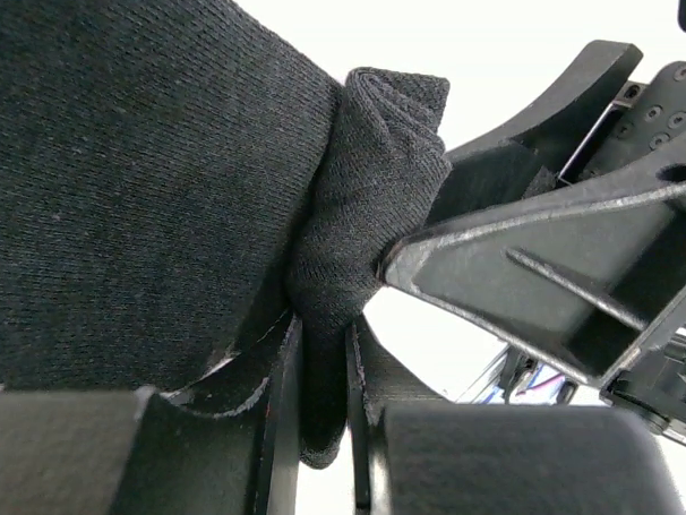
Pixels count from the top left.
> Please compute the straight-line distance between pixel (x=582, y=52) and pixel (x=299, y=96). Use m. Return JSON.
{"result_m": 0.127}
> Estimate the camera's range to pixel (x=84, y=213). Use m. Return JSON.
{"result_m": 0.090}
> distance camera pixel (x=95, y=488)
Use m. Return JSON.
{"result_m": 0.030}
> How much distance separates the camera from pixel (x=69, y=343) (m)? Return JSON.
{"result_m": 0.099}
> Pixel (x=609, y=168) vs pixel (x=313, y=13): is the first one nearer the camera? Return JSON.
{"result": false}
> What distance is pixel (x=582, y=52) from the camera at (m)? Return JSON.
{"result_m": 0.171}
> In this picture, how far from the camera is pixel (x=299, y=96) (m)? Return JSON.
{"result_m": 0.111}
